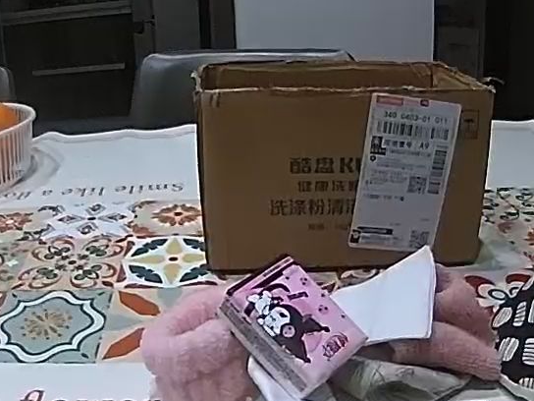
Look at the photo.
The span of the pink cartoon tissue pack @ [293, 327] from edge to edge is 6.9 cm.
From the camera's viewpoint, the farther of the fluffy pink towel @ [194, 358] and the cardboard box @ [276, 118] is the cardboard box.
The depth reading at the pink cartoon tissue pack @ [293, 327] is 31.3 cm.
